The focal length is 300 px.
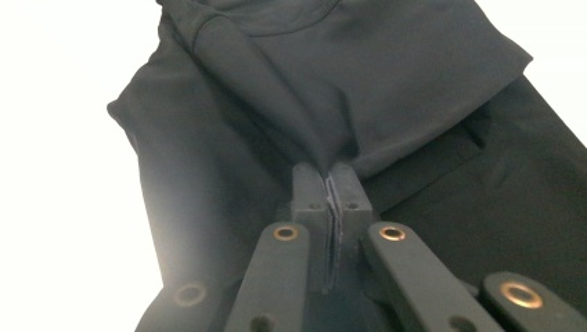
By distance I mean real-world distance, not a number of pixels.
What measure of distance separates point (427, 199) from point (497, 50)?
4.38 inches

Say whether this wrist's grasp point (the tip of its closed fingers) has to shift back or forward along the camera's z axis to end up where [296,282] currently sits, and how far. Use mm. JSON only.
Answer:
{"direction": "back", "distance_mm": 57}

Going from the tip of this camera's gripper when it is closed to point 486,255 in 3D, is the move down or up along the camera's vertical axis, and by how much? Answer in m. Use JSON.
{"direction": "down", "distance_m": 0.023}

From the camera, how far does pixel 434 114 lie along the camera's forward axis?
0.151 metres

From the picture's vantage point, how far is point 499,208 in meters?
0.109

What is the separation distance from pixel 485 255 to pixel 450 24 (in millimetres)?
142

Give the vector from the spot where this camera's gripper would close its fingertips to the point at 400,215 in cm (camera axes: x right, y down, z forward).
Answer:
(3.2, 1.2, 0.3)

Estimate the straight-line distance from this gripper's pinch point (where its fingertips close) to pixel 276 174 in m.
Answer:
0.027

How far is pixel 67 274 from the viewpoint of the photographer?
0.425ft

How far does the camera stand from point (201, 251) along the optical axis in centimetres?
11.1

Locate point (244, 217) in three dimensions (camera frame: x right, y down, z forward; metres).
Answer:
(-0.019, 0.021, 0.120)

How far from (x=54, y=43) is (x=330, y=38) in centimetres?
19.3

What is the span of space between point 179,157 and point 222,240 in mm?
52

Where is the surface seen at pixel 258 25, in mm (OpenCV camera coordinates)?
(-22, -88, 188)

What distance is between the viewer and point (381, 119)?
0.510ft

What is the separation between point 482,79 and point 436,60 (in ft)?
0.085

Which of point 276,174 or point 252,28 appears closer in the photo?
point 276,174

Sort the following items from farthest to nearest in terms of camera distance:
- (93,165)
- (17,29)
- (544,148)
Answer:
(17,29) → (93,165) → (544,148)

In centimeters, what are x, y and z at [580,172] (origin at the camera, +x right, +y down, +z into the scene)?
(10.7, 0.2, 11.1)

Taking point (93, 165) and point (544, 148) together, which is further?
point (93, 165)

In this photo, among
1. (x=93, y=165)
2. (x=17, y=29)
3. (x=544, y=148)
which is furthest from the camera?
(x=17, y=29)

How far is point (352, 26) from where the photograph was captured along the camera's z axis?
0.616ft

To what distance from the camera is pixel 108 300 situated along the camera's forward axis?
0.122m

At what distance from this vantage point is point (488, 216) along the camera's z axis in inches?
4.21

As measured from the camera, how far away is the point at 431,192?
12.0cm

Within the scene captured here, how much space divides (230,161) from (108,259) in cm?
6.8

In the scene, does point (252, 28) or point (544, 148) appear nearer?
point (544, 148)
